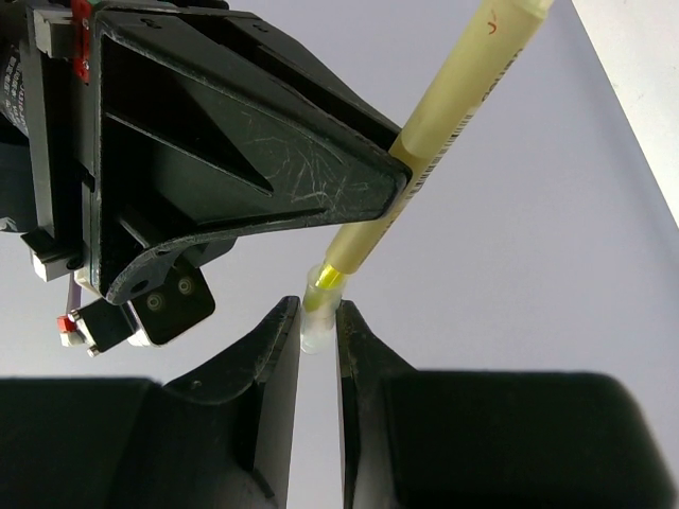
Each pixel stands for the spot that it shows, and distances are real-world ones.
measured distance the spot at pixel x=248, y=129 to the spot at pixel x=280, y=423:
0.070 metres
Distance (the spot at pixel x=371, y=146, the spot at pixel x=637, y=296):
0.565 metres
the spot at pixel x=331, y=27 distance from the spot at pixel x=276, y=20:
0.098 metres
camera depth of the spot at pixel x=371, y=146:
0.097 metres
the spot at pixel x=637, y=296 z-depth:
0.517 metres
the spot at pixel x=248, y=129 compared to the spot at pixel x=331, y=27, nearer:
the spot at pixel x=248, y=129
the spot at pixel x=276, y=20 depth from viewpoint:
0.679 metres
